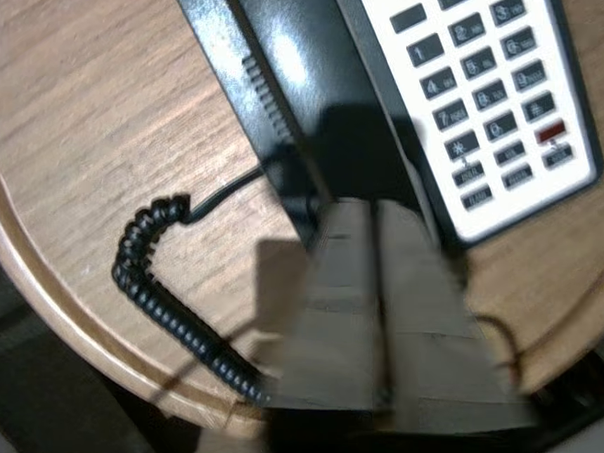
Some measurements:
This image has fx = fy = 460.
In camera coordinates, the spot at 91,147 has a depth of 24 centimetres.
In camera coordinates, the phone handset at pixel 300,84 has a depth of 18 centimetres.
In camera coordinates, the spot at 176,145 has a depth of 24 centimetres.
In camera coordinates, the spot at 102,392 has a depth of 78 centimetres.
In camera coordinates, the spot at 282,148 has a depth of 20 centimetres.
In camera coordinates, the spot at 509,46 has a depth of 19 centimetres.
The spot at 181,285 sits 25 centimetres from the camera.
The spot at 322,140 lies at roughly 18 centimetres from the camera.
